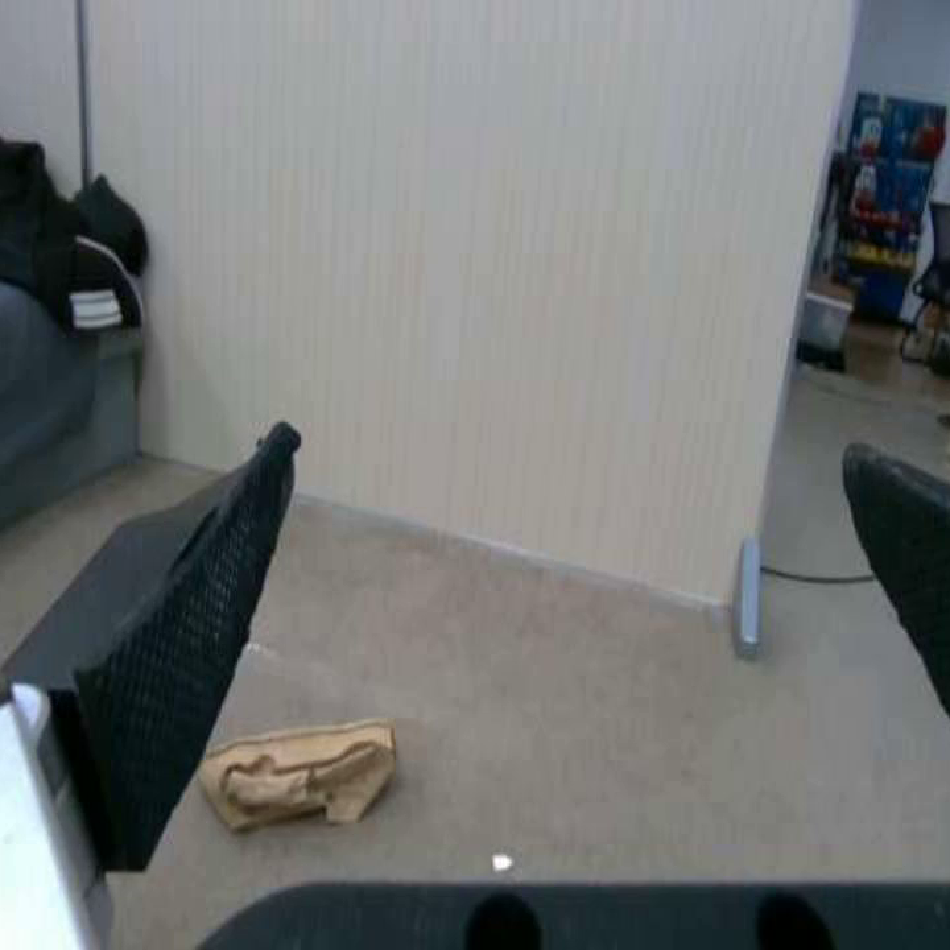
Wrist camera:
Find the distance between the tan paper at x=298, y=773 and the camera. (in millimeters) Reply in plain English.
The tan paper at x=298, y=773 sits 636 millimetres from the camera.
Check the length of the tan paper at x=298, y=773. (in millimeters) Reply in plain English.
Lengthwise, the tan paper at x=298, y=773 comes in at around 189 millimetres.
